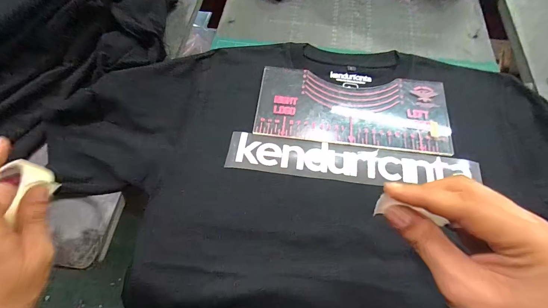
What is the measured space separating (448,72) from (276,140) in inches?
10.70

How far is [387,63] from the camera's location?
15.72 inches

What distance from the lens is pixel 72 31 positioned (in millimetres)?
357

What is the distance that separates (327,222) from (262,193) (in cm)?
8.3

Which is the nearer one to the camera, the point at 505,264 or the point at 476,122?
the point at 505,264

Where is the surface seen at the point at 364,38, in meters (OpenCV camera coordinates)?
(0.151, -0.192, 0.435)

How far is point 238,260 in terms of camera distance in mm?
290

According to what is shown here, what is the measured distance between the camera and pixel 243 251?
294 millimetres

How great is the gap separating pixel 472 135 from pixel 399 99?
0.105 metres

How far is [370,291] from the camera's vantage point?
27.1cm

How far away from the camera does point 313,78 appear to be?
38.3cm

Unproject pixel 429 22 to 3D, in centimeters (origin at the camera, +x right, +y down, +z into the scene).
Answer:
(26.5, -22.5, 44.9)

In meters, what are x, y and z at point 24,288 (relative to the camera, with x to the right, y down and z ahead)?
(-0.208, 0.112, 0.218)

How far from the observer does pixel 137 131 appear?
1.140 feet

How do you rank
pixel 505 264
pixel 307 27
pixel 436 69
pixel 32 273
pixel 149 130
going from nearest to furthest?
1. pixel 505 264
2. pixel 32 273
3. pixel 149 130
4. pixel 436 69
5. pixel 307 27

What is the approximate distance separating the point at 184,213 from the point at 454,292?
0.257 metres

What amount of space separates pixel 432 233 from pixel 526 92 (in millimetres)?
335

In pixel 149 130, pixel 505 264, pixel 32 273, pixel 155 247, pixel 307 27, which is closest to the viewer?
pixel 505 264

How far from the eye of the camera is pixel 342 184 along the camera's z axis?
1.026 ft

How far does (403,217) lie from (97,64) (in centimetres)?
42.2

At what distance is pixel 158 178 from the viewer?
0.320 metres

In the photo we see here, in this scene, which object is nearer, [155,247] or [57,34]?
[155,247]
